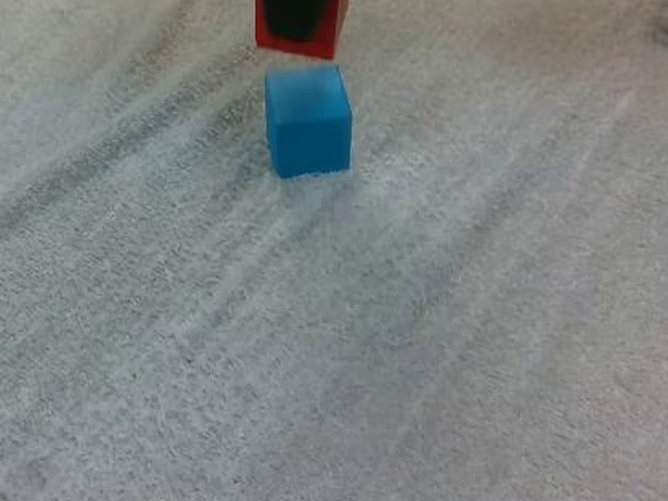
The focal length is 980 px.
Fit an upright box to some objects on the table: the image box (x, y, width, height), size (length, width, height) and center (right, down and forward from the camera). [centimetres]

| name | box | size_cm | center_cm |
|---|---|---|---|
| blue cube | [265, 66, 87, 112] | [4.3, 3.9, 2.9] | [-1.5, -6.1, 47.4] |

